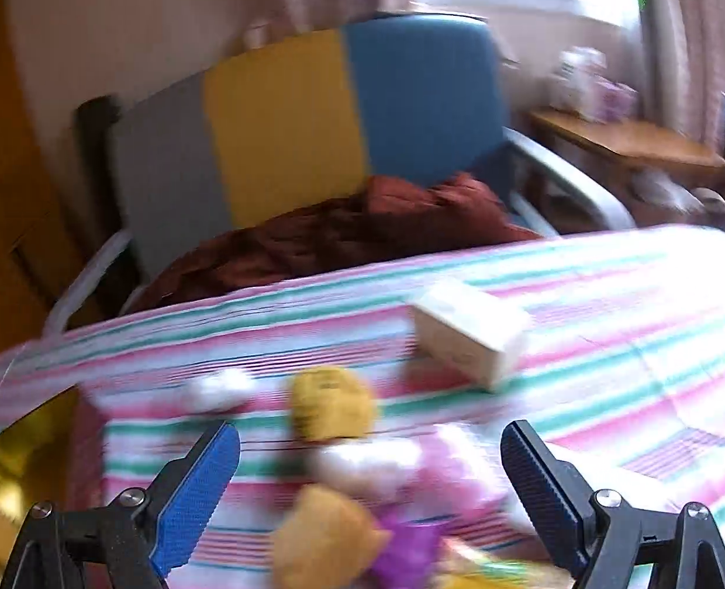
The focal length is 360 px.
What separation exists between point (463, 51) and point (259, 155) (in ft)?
1.95

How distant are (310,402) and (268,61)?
88.5cm

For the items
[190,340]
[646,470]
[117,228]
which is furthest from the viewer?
[117,228]

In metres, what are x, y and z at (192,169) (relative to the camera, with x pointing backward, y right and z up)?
(-0.864, -0.464, 0.349)

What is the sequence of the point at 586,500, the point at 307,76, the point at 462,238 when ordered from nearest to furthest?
the point at 586,500 → the point at 462,238 → the point at 307,76

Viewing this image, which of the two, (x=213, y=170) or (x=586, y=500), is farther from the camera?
(x=213, y=170)

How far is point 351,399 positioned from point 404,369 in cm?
8.4

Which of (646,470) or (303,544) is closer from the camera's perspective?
(303,544)

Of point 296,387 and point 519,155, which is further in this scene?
point 519,155

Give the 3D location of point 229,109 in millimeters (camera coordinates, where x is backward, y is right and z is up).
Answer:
(-805, -346, 487)

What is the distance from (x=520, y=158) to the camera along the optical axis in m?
0.80

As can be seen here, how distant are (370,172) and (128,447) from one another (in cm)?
78.6

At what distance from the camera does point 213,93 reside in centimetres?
79.0

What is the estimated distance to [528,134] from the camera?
1.08m

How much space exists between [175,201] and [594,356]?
102.4 centimetres

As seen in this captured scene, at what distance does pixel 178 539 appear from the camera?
2.47 inches

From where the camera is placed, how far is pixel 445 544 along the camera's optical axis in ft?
0.57

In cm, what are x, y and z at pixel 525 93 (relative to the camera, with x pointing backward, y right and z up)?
(-102.9, 56.3, 72.0)

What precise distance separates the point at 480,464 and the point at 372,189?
0.61 m

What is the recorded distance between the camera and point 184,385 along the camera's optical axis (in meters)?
0.34

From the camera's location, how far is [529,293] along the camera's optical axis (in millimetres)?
360

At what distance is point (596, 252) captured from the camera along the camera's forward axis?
397mm

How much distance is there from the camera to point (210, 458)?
0.293 ft
